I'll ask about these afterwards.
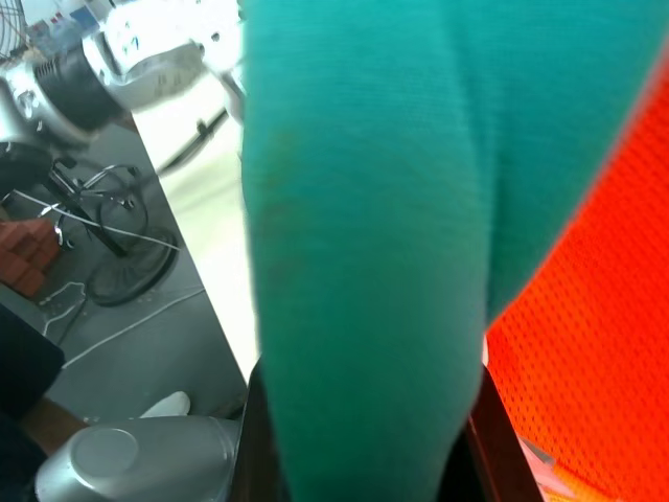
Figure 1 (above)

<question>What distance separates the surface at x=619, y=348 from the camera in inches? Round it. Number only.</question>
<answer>6</answer>
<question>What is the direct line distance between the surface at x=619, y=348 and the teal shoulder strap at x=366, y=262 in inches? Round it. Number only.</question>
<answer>6</answer>
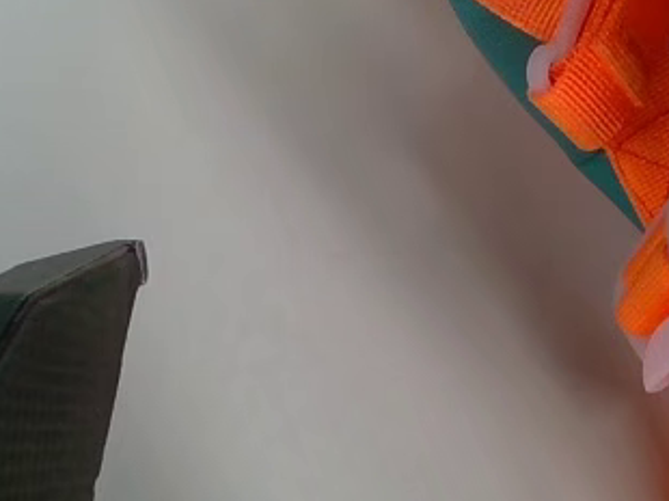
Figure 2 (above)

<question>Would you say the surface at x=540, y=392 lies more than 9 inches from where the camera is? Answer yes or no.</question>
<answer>no</answer>
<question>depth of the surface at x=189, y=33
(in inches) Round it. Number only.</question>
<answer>10</answer>
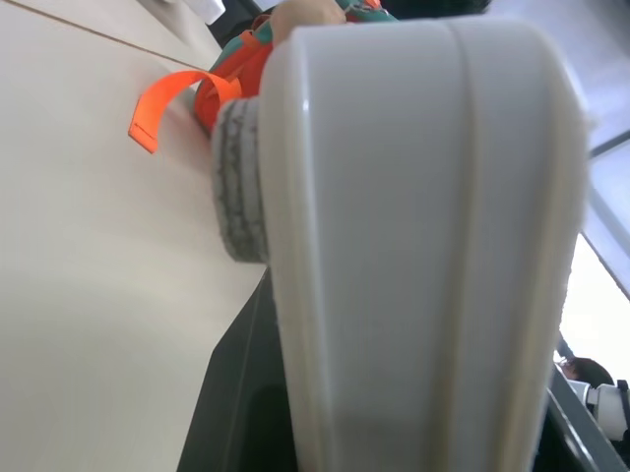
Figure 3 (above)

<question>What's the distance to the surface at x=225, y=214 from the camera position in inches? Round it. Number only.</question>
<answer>2</answer>
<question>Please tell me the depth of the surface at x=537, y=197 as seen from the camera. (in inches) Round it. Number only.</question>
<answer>2</answer>
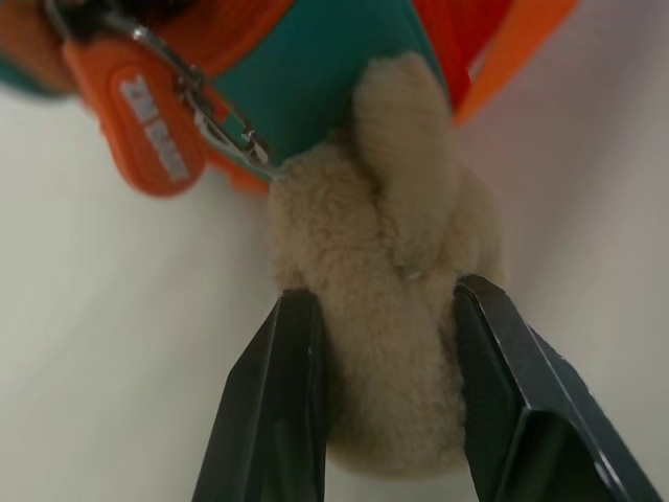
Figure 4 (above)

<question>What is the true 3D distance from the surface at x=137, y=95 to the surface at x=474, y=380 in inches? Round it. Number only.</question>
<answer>3</answer>
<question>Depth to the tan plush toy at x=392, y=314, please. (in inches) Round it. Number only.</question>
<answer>3</answer>
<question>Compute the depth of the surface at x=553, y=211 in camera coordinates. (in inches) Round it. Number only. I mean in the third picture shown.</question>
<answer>2</answer>
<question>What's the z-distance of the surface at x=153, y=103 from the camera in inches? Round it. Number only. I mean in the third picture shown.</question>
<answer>11</answer>
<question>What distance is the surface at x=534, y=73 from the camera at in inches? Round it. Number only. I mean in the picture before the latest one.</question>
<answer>2</answer>
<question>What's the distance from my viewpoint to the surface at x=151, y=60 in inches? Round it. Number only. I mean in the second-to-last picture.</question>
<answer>12</answer>
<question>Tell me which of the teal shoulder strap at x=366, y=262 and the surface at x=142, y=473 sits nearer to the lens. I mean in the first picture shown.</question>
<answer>teal shoulder strap at x=366, y=262</answer>
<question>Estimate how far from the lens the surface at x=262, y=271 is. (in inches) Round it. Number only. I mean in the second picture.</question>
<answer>8</answer>
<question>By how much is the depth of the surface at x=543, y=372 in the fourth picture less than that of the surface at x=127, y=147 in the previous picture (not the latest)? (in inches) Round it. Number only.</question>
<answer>7</answer>
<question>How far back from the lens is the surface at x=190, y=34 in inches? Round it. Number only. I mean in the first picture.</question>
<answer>9</answer>
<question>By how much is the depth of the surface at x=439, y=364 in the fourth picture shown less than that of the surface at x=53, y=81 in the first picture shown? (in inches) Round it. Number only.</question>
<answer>7</answer>
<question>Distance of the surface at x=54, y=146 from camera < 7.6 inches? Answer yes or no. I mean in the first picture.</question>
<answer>no</answer>
